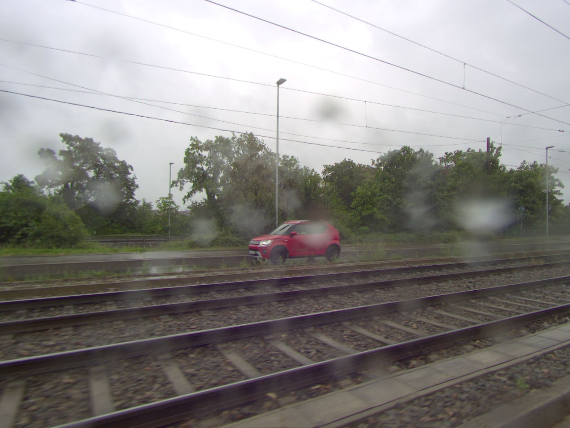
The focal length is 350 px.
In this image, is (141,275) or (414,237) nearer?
(141,275)

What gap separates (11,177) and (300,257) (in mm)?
14711

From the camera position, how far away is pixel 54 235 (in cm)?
1611

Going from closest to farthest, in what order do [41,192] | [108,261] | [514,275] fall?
[514,275] → [108,261] → [41,192]

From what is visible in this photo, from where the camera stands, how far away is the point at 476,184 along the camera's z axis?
38989 mm

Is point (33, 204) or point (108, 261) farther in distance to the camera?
point (33, 204)

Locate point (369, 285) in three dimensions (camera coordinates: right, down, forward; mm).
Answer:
(1929, 1574, 8024)

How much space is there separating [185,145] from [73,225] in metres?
28.3

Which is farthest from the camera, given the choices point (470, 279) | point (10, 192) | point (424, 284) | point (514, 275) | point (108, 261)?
point (10, 192)

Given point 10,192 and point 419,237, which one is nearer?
point 10,192

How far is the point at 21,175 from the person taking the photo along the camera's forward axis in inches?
668

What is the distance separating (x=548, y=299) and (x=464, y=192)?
3543 centimetres

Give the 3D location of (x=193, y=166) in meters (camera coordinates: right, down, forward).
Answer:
(-12.38, -6.27, 47.55)

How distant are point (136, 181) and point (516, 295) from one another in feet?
119

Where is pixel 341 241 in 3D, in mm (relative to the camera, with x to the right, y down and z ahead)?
(2259, 1075, 13993)

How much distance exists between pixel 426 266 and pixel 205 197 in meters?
42.6

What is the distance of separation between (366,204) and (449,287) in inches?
606

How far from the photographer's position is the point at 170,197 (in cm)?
3925

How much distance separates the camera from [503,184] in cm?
3960

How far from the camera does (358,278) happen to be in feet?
29.9

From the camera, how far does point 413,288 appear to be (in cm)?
777

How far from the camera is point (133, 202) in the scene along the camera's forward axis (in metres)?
36.4

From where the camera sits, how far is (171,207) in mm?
40901
